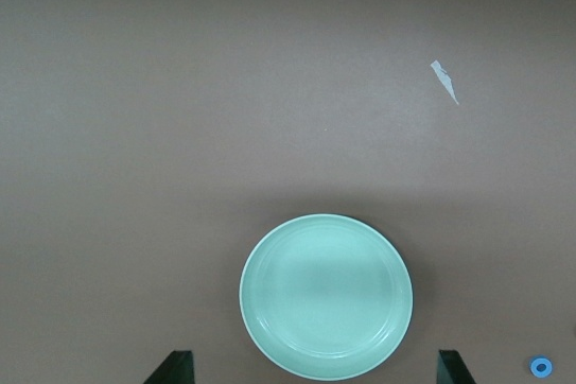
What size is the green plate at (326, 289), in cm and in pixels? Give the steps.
Real span ≈ 19.8 cm
Opposite edges: (240, 297), (412, 297)
Apparent span = 412 - 240 = 172 px
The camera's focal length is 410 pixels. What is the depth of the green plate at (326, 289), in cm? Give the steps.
Depth = focal length * real span / apparent span = 410 * 19.8 / 172 = 47.2 cm
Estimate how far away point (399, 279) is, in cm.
47.1
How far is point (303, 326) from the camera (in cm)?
49.6
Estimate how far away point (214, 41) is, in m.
0.46
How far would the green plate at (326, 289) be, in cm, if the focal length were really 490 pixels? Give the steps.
Depth = focal length * real span / apparent span = 490 * 19.8 / 172 = 56.4 cm
